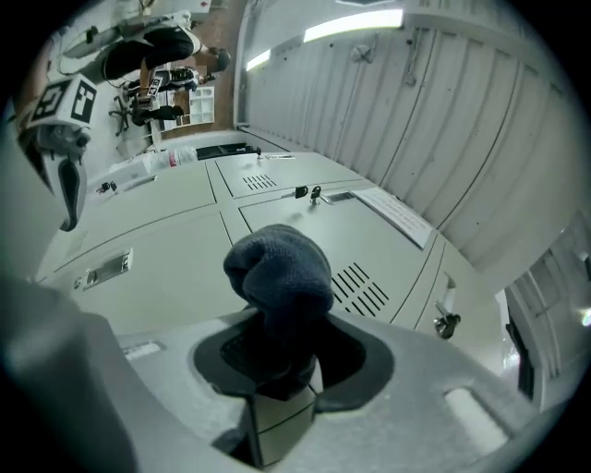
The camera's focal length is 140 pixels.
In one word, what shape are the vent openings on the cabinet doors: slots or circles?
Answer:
Slots
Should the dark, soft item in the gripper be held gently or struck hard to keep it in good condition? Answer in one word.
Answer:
Gently
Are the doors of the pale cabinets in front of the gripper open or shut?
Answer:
The cabinet doors are shut.
Which has more distance from the camera: the cloth at (279, 267) or the surface at (319, 113)?
Answer:
The surface at (319, 113)
Where along the depth axis is the surface at (255, 218), counting from the camera?
Answer:
8 inches
